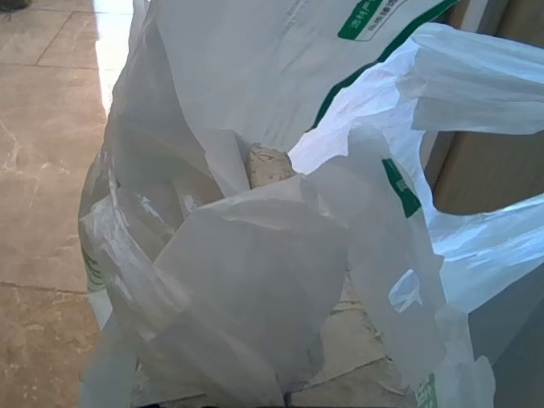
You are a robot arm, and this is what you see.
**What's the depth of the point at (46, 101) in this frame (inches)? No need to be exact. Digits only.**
54

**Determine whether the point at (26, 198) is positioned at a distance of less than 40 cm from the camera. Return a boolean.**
false

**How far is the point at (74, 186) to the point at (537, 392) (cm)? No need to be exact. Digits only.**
97

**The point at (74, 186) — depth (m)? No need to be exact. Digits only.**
1.15

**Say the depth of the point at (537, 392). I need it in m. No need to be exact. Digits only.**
0.52

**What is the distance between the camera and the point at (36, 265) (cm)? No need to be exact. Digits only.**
97

